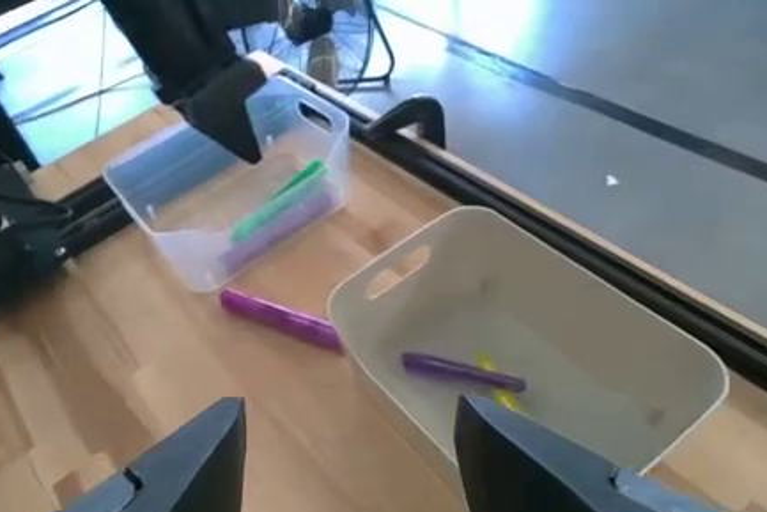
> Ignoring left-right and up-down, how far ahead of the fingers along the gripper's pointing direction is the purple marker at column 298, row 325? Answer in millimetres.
About 323 mm
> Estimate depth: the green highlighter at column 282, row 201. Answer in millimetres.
About 490 mm
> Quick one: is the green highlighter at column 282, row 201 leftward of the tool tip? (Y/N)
Y
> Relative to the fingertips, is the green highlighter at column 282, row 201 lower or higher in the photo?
Higher
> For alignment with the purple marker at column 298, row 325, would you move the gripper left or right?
Left
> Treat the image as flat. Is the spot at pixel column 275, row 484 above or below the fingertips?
Below
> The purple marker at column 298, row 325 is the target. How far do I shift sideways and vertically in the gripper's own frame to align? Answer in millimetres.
15 mm to the left / 107 mm down
